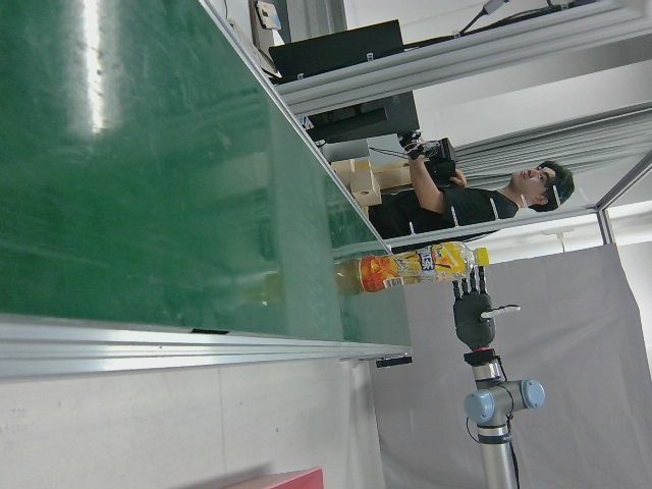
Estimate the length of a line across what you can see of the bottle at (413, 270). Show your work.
Physical span: about 6.0 cm
Endpoints: (410, 251), (415, 282)
Span in the image = sqrt((415 - 410)^2 + (282 - 251)^2) = 31 px
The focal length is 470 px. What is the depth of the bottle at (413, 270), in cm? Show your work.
Depth = focal length * physical span / span in the image = 470 * 6.0 / 31 = 91.0 cm
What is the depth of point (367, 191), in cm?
206.9
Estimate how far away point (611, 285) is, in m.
1.583
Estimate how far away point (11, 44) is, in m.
0.175
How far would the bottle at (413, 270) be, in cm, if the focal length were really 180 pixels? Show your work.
Depth = focal length * physical span / span in the image = 180 * 6.0 / 31 = 34.8 cm
